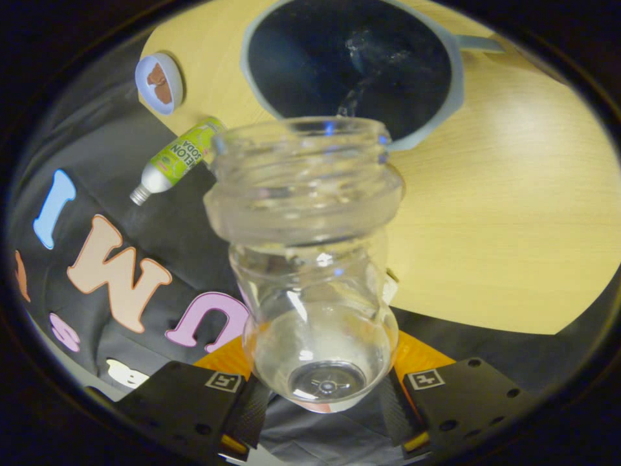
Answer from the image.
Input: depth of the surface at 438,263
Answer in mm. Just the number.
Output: 299
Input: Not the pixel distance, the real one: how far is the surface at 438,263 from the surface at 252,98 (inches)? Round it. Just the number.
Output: 15
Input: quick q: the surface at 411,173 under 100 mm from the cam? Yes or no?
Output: no
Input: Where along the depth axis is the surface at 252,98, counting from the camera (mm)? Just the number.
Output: 204
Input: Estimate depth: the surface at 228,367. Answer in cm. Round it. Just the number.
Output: 8
